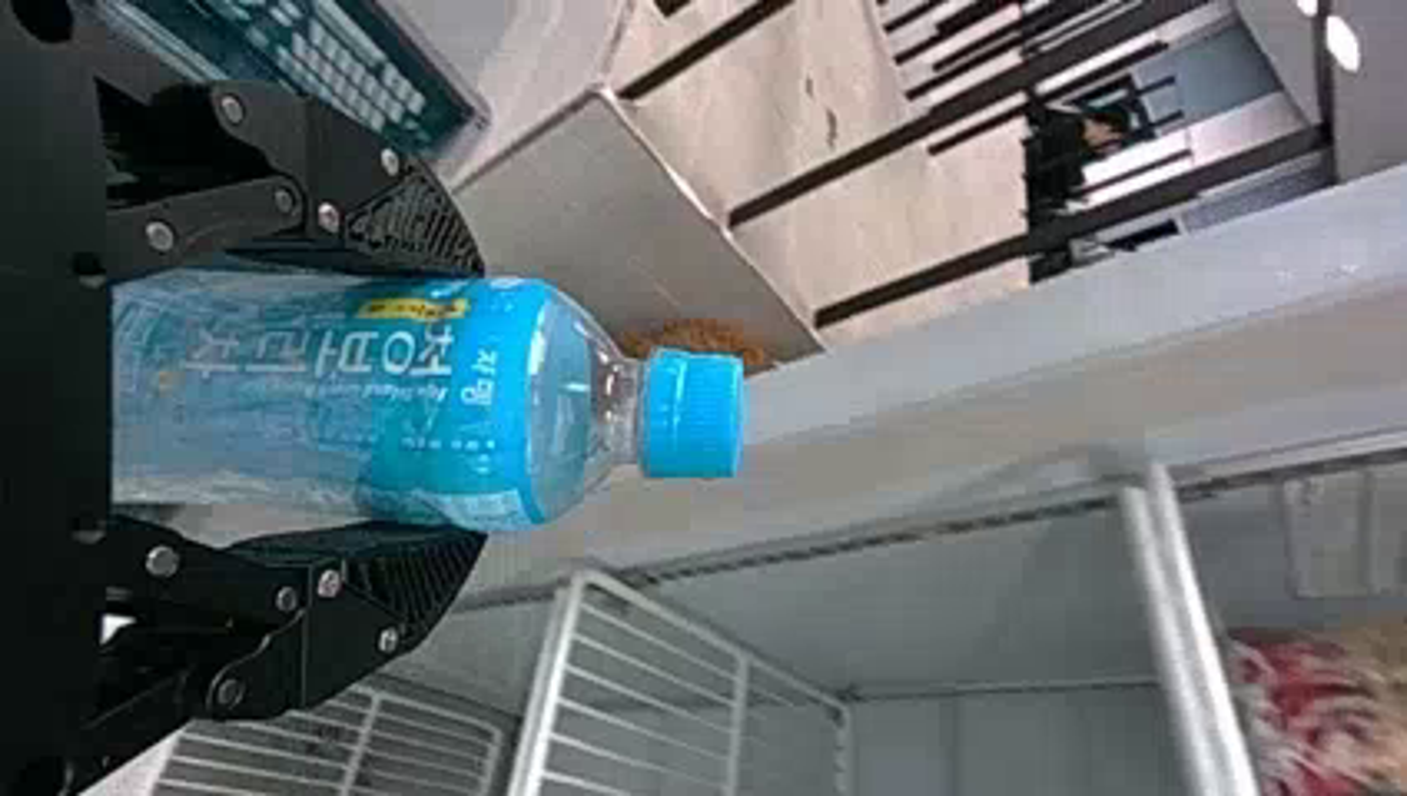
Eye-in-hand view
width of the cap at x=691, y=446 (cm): 2
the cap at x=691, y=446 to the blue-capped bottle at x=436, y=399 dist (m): 0.06
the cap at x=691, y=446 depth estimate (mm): 172
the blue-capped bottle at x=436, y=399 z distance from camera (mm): 158
